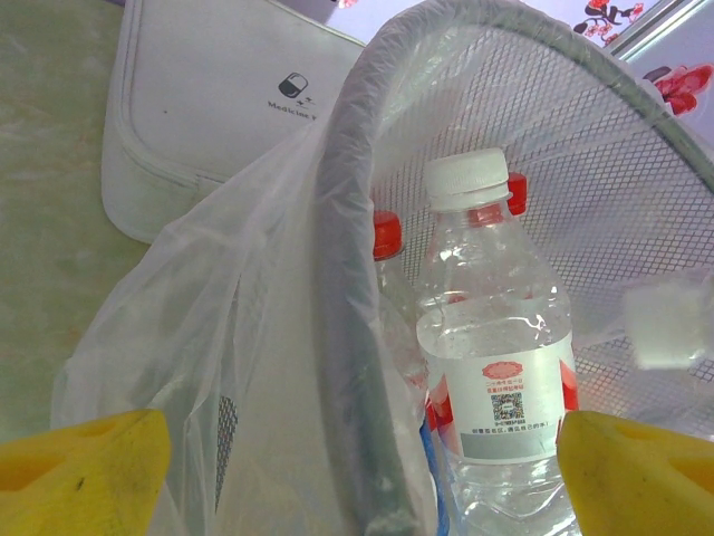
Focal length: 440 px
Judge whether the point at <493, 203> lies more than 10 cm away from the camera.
yes
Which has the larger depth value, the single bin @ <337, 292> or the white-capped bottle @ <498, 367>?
The white-capped bottle is farther.
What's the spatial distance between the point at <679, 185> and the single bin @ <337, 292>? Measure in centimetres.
approx 21.7 cm
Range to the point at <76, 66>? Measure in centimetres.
I'd say 36.5 cm.
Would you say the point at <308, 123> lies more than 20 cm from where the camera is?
yes
